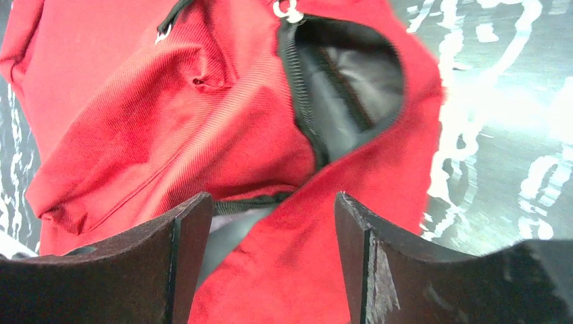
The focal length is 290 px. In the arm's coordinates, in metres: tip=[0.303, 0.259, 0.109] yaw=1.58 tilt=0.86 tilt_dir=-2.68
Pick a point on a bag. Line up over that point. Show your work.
Bag: pixel (265, 107)
Where the gripper would land: (316, 179)
Gap right in the image: about -0.015 m
Gap up in the image: about 0.048 m
Image right, in the arm's axes = (cos(yaw), sin(yaw)) = (cos(1.58), sin(1.58)) = (-0.009, 1.000)
Image up, in the arm's axes = (-sin(yaw), cos(yaw)) = (-1.000, -0.009)
Move = gap right * image right + gap up * image up = -0.015 * (-0.009, 1.000) + 0.048 * (-1.000, -0.009) = (-0.048, -0.015) m
Target = tip + move = (0.303, 0.259) + (-0.048, -0.015) = (0.255, 0.244) m
Distance to move = sqrt((-0.048)^2 + (-0.015)^2) = 0.050 m
Lined up to begin with (within 0.02 m)? 0.050 >= 0.02, so no
